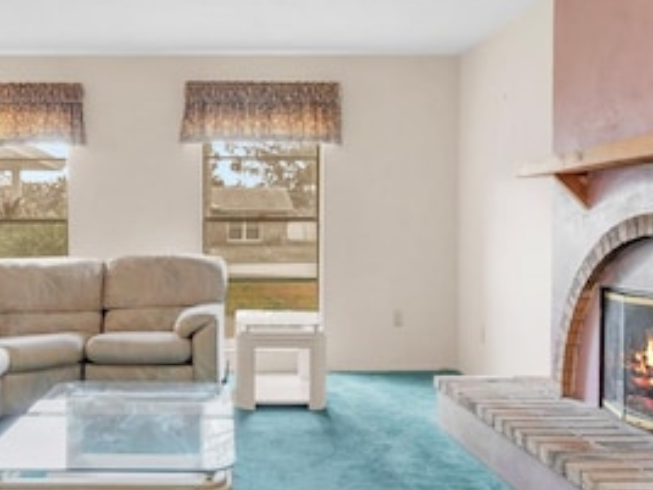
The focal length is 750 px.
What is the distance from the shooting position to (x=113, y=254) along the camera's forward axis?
5586mm

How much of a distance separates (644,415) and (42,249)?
426 cm

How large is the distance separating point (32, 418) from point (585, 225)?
2548mm

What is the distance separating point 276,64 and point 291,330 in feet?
7.23

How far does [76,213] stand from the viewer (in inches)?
217

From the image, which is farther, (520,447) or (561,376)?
(561,376)

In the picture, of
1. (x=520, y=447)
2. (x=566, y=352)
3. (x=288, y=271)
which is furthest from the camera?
(x=288, y=271)

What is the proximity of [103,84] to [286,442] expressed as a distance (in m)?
3.17

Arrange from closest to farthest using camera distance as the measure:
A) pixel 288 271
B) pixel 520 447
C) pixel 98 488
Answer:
1. pixel 98 488
2. pixel 520 447
3. pixel 288 271

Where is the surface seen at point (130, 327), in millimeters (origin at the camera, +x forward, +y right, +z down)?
(4749, -1284, 536)

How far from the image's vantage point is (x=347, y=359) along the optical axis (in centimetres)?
580

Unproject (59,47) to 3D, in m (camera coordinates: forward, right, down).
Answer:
(5.23, -1.95, -1.44)

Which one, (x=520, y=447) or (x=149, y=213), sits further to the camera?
(x=149, y=213)

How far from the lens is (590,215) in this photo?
3.59 m

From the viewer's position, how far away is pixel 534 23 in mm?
4549

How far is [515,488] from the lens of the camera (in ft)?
10.5

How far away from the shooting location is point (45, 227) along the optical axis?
5.63 m

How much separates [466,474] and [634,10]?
81.5 inches

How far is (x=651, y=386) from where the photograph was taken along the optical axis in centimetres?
323

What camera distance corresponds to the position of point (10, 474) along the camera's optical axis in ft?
6.97

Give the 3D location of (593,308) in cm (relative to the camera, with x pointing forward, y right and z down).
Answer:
(361, 117, 28)

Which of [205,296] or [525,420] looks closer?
[525,420]

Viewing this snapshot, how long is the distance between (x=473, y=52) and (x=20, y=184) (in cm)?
355
